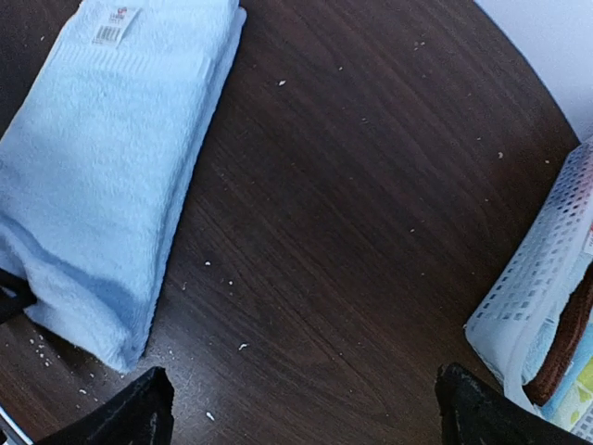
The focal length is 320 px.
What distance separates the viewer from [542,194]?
0.279m

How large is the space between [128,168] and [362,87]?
19.6cm

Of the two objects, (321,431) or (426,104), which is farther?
(426,104)

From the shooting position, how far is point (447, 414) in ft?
0.268

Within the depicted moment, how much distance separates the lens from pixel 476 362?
25.1 centimetres

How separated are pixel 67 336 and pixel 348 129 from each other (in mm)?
279

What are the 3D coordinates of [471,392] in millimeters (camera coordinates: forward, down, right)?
(70, 48, 48)

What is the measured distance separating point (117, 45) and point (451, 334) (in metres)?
0.379

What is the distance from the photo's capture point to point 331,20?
248 millimetres

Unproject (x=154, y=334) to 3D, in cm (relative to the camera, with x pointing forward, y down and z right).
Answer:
(20.7, 8.4, -10.9)

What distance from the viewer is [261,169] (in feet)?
0.750

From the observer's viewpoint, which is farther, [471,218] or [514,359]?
[471,218]

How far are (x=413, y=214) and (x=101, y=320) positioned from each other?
251 millimetres

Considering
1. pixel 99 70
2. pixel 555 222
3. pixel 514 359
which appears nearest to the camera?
pixel 514 359

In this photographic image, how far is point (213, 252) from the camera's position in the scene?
8.62 inches

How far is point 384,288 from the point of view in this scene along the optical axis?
239 mm

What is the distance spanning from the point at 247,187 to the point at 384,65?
0.165m

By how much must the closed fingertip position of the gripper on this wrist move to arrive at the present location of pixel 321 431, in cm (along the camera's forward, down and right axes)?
(13.1, 12.2, 1.6)

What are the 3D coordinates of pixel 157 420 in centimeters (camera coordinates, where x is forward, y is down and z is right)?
(7.9, 6.4, -4.6)

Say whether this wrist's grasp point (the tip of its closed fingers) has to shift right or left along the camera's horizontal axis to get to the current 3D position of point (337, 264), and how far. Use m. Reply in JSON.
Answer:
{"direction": "right", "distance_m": 0.026}

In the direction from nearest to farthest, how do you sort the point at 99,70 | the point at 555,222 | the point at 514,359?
1. the point at 514,359
2. the point at 99,70
3. the point at 555,222

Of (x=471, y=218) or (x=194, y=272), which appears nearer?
(x=194, y=272)

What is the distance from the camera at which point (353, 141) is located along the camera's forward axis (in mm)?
242

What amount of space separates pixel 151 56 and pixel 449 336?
1.125 feet

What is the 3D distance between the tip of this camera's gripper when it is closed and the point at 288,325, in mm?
135

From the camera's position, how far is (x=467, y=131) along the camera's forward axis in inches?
10.39

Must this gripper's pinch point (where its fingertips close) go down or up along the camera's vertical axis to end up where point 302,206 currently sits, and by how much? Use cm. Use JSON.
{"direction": "up", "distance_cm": 6.5}
